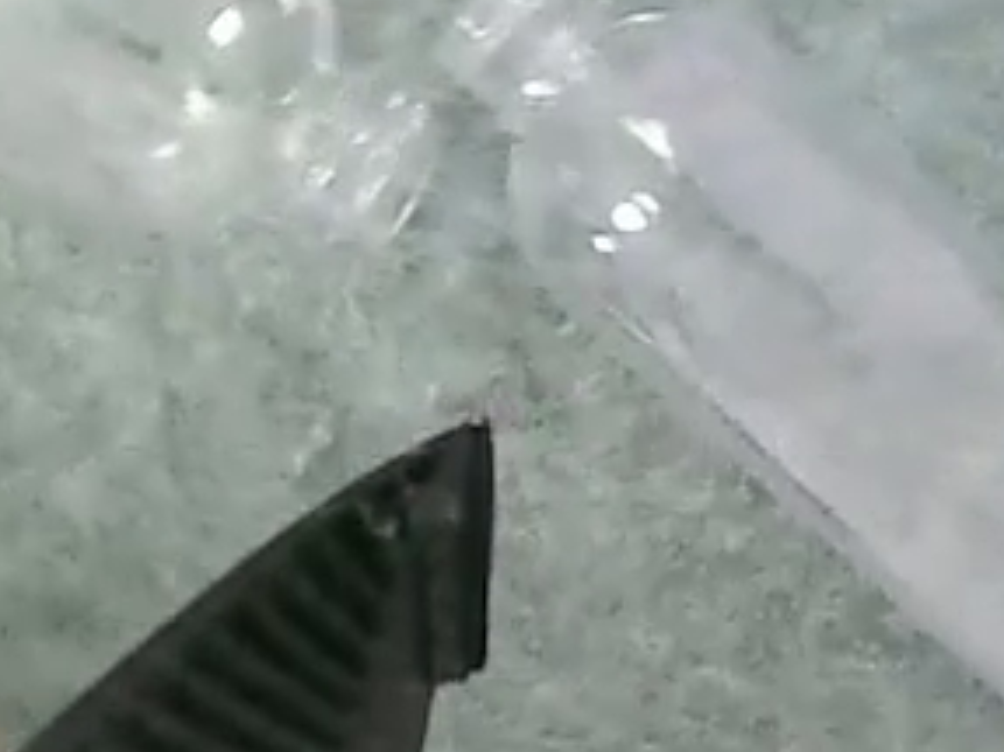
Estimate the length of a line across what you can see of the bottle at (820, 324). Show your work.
Actual size ≈ 4.6 cm
Opposite edges: (717, 439), (933, 200)
Apparent size = √((933 - 717)² + (439 - 200)²) = 322 px
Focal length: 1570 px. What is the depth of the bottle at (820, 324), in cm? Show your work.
Depth = focal length · actual size / apparent size = 1570 · 4.6 / 322 = 22.4 cm
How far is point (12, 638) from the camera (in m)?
0.238
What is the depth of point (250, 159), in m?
0.209
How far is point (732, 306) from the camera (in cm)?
21.5
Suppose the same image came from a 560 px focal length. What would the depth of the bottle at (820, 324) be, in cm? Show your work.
Depth = focal length · actual size / apparent size = 560 · 4.6 / 322 = 8.0 cm
